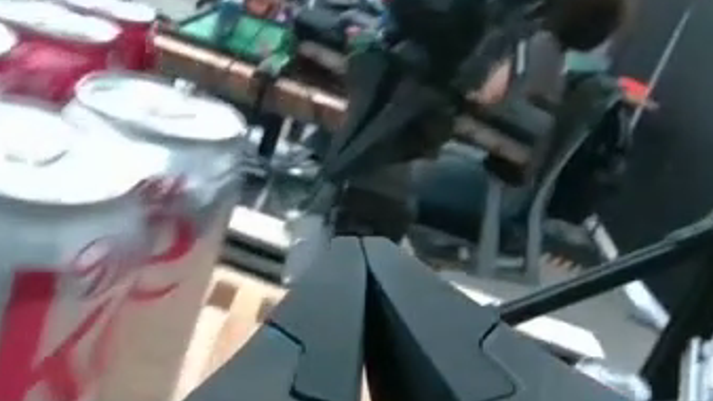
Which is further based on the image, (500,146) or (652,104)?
(652,104)

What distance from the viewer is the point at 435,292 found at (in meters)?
0.085

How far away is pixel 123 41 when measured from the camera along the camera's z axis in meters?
0.311

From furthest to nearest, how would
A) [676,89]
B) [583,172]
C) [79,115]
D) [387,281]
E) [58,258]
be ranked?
[676,89] → [583,172] → [79,115] → [58,258] → [387,281]

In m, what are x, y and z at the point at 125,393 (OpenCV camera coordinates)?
(-0.080, 0.067, 0.235)

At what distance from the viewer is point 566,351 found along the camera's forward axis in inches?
33.30

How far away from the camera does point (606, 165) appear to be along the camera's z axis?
2.132 metres

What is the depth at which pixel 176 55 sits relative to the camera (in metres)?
1.642

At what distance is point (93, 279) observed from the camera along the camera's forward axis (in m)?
0.148

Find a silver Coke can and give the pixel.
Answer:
[15, 283]

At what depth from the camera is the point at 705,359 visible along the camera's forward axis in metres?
0.745

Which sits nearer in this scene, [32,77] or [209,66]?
[32,77]

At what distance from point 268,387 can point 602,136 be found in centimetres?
219.3

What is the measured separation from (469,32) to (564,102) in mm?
1802

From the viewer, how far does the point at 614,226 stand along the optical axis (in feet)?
12.352

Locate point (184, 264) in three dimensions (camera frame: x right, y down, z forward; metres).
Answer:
(-0.055, 0.020, 0.217)

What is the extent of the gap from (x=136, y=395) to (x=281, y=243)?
59.5cm

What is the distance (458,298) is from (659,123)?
3979 millimetres
